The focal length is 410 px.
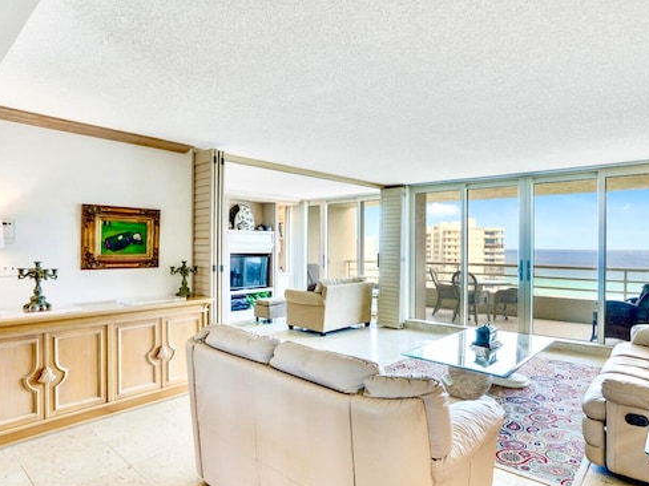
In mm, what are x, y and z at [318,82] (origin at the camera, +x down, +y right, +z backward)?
(-988, -28, -2563)

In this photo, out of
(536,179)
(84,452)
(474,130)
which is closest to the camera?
(84,452)

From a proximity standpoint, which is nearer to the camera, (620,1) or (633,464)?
(620,1)

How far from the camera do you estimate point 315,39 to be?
6.63 ft

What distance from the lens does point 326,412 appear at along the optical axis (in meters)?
1.55

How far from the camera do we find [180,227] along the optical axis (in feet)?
14.0

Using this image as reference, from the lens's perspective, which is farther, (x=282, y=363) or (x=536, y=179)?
(x=536, y=179)

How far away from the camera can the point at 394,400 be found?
4.70ft

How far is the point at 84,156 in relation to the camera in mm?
3651

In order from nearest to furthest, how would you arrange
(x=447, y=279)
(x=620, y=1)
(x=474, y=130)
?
(x=620, y=1) < (x=474, y=130) < (x=447, y=279)

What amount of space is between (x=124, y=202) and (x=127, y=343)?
1.27 meters

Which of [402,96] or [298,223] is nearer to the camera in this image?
[402,96]

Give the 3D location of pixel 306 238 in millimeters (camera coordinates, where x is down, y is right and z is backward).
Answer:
(-96, -359, -8965)

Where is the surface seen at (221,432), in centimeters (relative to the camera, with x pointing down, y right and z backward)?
(96, -51, -210)

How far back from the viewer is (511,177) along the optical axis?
5.60 meters

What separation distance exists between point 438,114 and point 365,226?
197 inches

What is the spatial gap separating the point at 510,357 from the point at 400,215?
367 centimetres

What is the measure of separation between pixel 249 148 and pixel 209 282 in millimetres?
1418

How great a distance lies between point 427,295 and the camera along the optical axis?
6777 millimetres

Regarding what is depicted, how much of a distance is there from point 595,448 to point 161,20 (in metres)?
3.26

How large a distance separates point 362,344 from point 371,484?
427 centimetres

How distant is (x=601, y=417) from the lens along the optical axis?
90.5 inches

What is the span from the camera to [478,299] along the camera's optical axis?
6.13 metres
